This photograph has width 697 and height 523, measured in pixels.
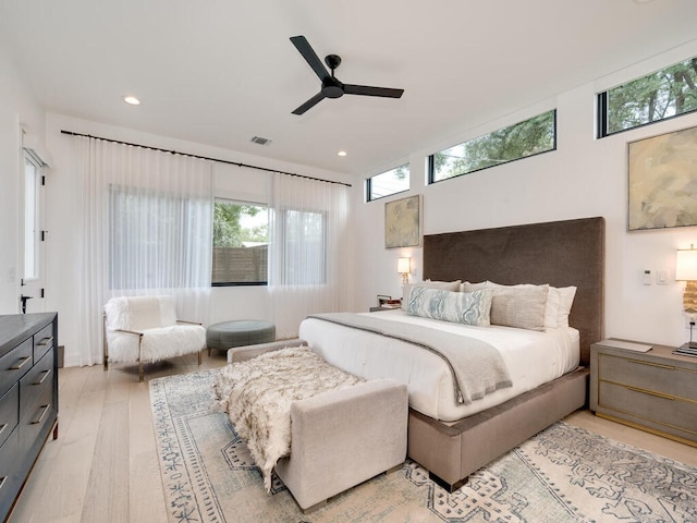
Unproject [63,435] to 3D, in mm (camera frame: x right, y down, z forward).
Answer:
(-2028, 1237, 2299)

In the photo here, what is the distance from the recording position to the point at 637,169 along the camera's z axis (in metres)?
2.75

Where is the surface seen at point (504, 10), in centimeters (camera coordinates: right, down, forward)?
(105, -169, 218)

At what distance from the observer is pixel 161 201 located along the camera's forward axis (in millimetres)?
4270

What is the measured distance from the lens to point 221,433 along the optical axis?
7.72 ft

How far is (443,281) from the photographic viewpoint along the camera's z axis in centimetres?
425

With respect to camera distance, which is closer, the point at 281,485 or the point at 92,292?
the point at 281,485

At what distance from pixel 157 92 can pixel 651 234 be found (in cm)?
470

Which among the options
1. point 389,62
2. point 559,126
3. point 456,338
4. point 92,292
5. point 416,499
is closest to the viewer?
point 416,499

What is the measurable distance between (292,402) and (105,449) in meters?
1.44

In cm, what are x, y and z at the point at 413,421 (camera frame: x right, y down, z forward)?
(38, 94, 191)

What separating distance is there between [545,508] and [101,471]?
8.14ft

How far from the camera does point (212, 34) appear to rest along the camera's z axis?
7.95 feet

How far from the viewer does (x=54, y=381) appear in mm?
2244

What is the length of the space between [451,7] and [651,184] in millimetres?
2173

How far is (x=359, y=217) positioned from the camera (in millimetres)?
6035

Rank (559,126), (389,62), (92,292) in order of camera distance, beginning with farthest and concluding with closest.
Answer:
(92,292) → (559,126) → (389,62)

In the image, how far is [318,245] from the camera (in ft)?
18.6

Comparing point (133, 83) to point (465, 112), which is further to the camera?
point (465, 112)

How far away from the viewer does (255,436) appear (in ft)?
5.85

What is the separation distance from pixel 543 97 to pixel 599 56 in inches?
26.2

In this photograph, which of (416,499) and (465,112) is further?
(465,112)

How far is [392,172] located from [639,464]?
4.52 meters
